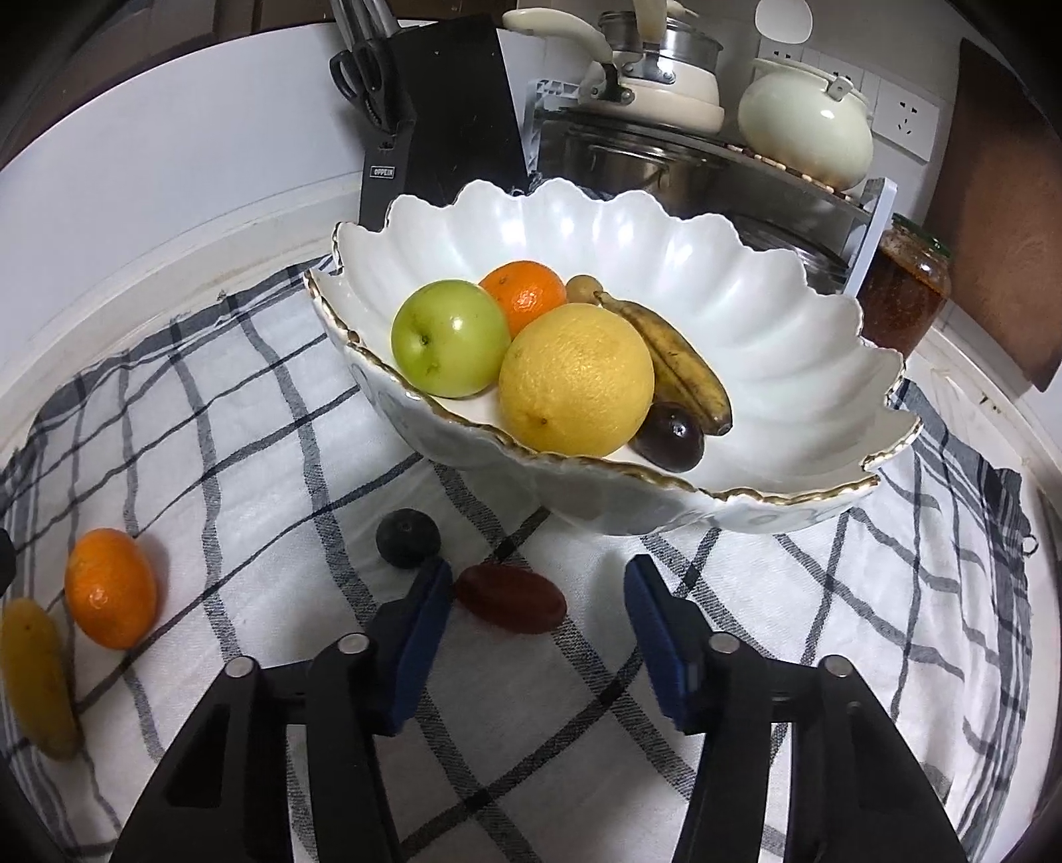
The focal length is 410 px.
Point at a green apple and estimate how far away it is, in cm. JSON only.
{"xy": [451, 330], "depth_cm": 14.1}
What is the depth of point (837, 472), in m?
0.11
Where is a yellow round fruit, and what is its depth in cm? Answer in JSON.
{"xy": [577, 370], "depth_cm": 12.2}
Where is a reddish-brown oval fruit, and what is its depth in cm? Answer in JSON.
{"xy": [518, 601], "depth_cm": 11.3}
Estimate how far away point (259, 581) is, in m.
0.12
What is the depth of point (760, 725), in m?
0.05
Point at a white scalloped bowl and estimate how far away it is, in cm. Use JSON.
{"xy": [805, 445], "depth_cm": 16.1}
